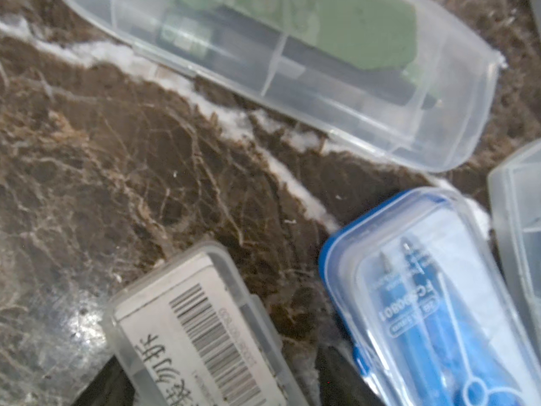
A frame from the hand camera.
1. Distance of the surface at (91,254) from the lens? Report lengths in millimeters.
Somewhere near 86 millimeters.
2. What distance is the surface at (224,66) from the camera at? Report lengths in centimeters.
Looks like 8.1 centimeters.
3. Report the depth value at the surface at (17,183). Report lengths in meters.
About 0.079 meters from the camera.
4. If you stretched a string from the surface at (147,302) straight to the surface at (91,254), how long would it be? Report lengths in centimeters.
approx 3.0 centimeters
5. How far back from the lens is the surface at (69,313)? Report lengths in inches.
Depth: 3.3 inches.
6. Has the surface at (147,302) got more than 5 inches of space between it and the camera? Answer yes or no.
no
